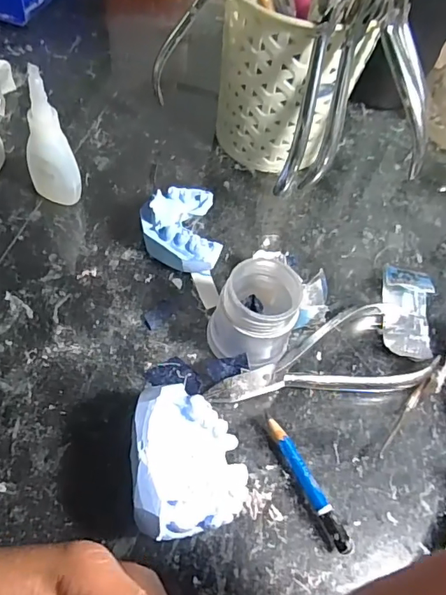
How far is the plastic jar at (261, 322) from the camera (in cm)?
25.4
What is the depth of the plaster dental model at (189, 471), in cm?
21.4
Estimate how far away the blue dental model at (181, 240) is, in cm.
29.3
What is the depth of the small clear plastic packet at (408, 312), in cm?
28.1
